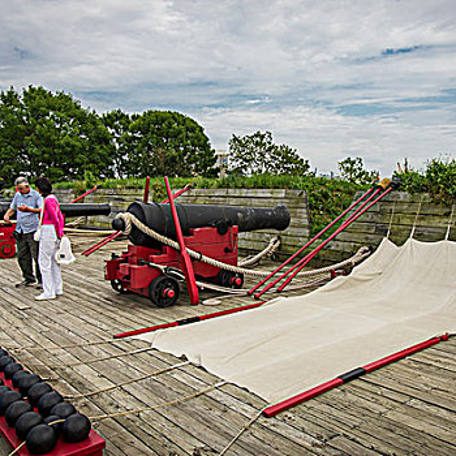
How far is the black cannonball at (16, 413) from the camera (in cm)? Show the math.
Edges: (5, 421), (27, 402)
Physical size: about 13.0 cm
Apparent size = sqrt((27 - 5)^2 + (421 - 402)^2) = 29 px
Focal length: about 470 px
Depth = focal length * physical size / apparent size = 470 * 13.0 / 29 = 210.7 cm
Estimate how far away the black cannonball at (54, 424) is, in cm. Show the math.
Edges: (44, 418), (60, 433)
Physical size: about 9.4 cm
Apparent size = sqrt((60 - 44)^2 + (433 - 418)^2) = 22 px
Depth = focal length * physical size / apparent size = 470 * 9.4 / 22 = 200.8 cm
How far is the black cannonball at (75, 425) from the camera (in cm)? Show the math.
Edges: (60, 427), (91, 427)
Physical size: about 13.0 cm
Apparent size = 91 - 60 = 31 px
Depth = focal length * physical size / apparent size = 470 * 13.0 / 31 = 197.1 cm
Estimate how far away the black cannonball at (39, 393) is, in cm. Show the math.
Edges: (28, 400), (48, 383)
Physical size: about 12.5 cm
Apparent size = sqrt((48 - 28)^2 + (400 - 383)^2) = 26 px
Depth = focal length * physical size / apparent size = 470 * 12.5 / 26 = 226.0 cm
